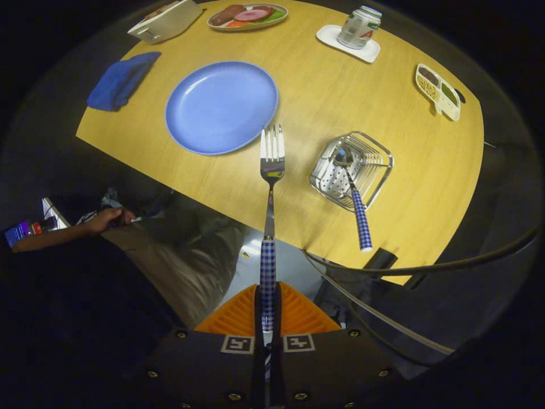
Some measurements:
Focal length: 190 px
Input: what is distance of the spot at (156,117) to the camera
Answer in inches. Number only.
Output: 11
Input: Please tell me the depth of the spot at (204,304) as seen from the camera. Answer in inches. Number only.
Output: 14
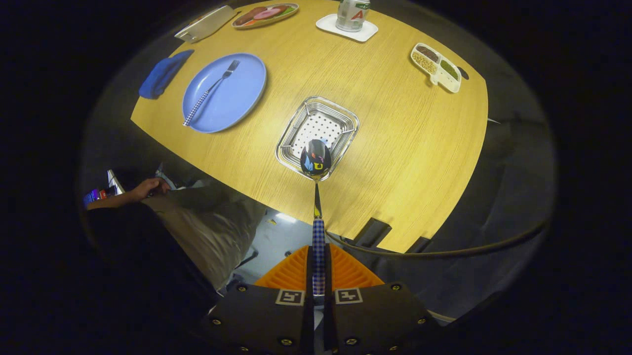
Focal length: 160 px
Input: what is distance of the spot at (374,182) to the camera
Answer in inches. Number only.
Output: 12
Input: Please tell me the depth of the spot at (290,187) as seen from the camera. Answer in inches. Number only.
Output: 12
